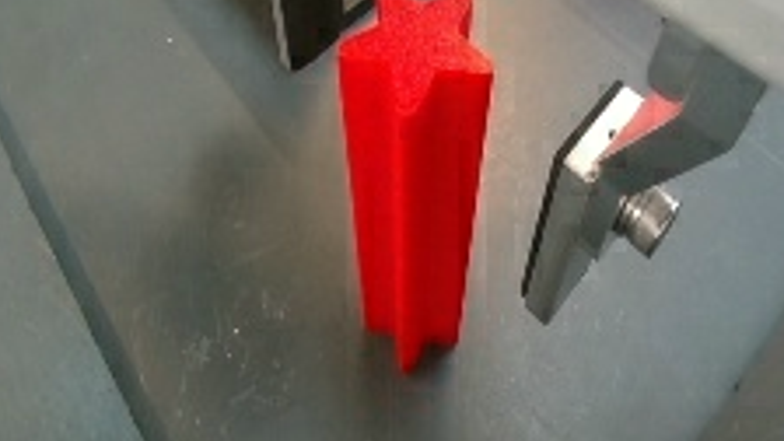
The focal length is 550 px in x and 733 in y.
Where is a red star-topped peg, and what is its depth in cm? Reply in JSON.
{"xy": [414, 85], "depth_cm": 11.7}
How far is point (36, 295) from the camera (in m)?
0.192
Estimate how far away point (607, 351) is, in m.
0.200
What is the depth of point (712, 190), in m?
0.229
